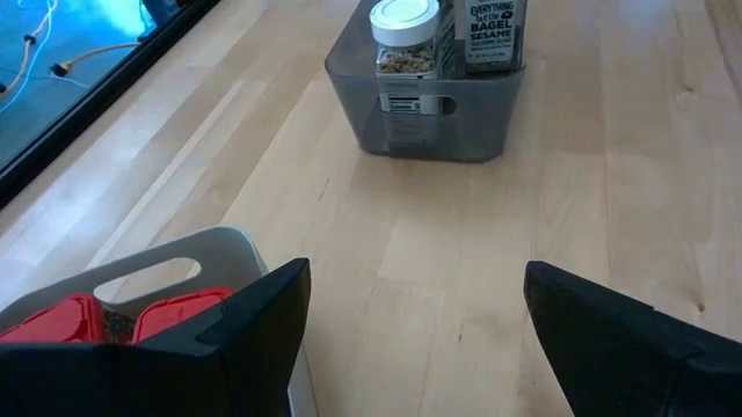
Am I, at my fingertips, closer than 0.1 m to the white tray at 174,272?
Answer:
No
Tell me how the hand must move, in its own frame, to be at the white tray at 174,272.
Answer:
Left 0.162 m; down 0.084 m; forward 0.152 m
